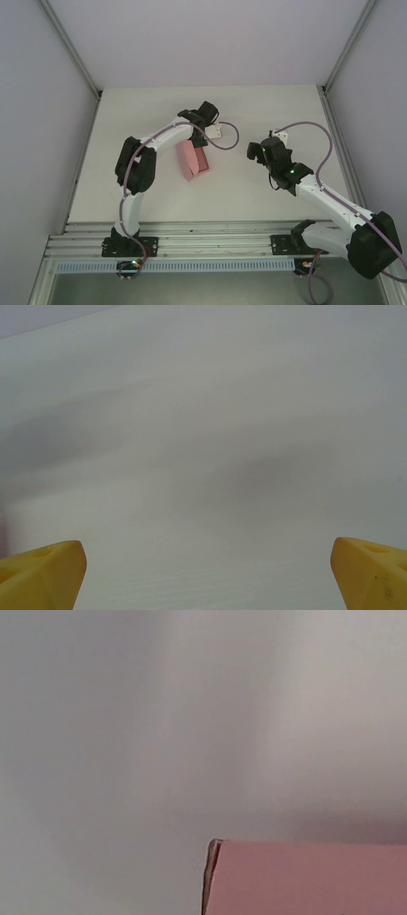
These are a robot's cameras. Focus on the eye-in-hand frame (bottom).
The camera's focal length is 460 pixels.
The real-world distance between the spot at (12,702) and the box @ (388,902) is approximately 154mm.
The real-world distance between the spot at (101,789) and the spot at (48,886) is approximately 66mm.
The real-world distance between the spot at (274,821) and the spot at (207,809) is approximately 24mm.
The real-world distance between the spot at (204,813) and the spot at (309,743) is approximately 46mm.
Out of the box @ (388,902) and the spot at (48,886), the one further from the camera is the spot at (48,886).
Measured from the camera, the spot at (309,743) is 138mm away.
